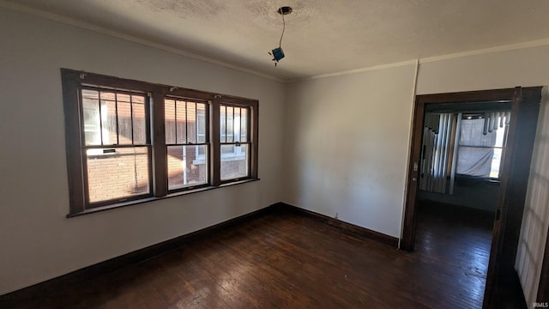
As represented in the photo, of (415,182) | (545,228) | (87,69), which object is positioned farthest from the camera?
(415,182)

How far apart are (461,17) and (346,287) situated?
9.00 feet

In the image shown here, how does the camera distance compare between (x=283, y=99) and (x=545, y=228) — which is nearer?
(x=545, y=228)

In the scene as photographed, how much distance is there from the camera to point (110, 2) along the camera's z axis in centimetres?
183

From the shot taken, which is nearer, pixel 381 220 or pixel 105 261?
pixel 105 261

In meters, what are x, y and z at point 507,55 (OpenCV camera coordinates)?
(2.57, -1.09, 2.50)

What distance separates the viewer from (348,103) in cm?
373

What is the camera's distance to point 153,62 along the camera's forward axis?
2756 millimetres

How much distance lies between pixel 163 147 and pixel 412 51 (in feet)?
10.8

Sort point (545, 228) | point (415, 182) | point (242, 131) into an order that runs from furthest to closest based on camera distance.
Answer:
point (242, 131), point (415, 182), point (545, 228)

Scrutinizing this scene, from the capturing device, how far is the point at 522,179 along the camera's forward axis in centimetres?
246

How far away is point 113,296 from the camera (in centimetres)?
220

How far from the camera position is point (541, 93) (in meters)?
2.33

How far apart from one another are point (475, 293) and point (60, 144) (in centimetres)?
446

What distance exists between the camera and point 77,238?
2350mm

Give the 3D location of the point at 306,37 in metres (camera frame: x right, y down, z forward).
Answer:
(0.34, -1.23, 2.38)

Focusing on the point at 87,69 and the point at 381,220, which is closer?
the point at 87,69

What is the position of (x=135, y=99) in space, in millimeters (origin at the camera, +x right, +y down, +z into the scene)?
(-1663, -660, 2703)

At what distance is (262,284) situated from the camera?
244 centimetres

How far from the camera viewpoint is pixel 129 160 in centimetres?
271

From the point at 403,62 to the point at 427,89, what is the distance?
19.8 inches

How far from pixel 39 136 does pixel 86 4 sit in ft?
4.12

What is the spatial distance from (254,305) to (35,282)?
6.82 ft
